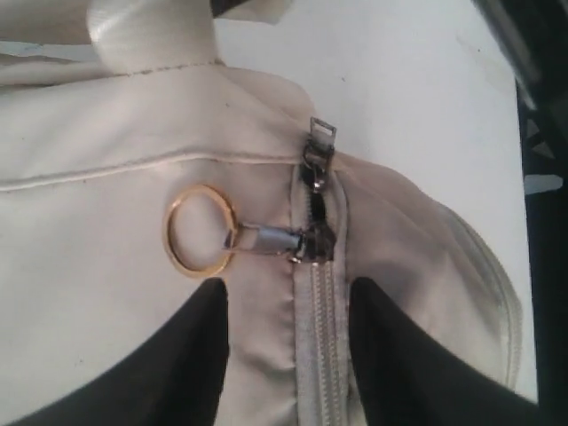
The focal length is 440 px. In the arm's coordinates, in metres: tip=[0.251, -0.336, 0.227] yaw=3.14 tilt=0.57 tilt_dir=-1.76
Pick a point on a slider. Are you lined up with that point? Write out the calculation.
Slider: at (315, 244)
Going straight down, the gripper lands at: (282, 306)
Gap right in the picture: about 0.010 m
Gap up in the picture: about 0.018 m
Picture right, in the arm's axes = (cos(yaw), sin(yaw)) = (cos(3.14), sin(3.14)) = (-1.000, 0.002)
Picture up, in the arm's axes = (-sin(yaw), cos(yaw)) = (-0.002, -1.000)
Move = gap right * picture right + gap up * picture up = 0.010 * (-1.000, 0.002) + 0.018 * (-0.002, -1.000) = (-0.010, -0.018) m
New position = tip + move = (0.251, -0.336) + (-0.010, -0.018) = (0.241, -0.354) m
Length of the move = sqrt((-0.010)^2 + (-0.018)^2) = 0.021 m
Lined up (within 0.02 m)? 0.021 >= 0.02, so no
